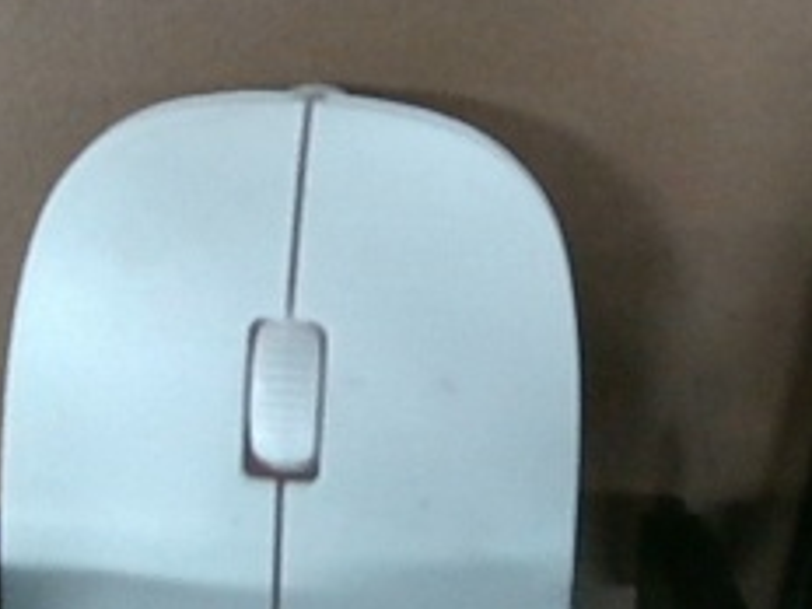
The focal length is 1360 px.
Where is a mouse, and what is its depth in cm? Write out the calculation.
Location: (292, 393)
Opposite edges: (1, 511), (575, 511)
Size in the image = 575 − 1 = 574 px
Physical size ≈ 5.5 cm
Distance = focal length × physical size / size in the image = 1360 × 5.5 / 574 = 13.0 cm
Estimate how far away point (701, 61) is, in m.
0.138
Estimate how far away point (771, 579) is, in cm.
15.2
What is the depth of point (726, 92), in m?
0.138
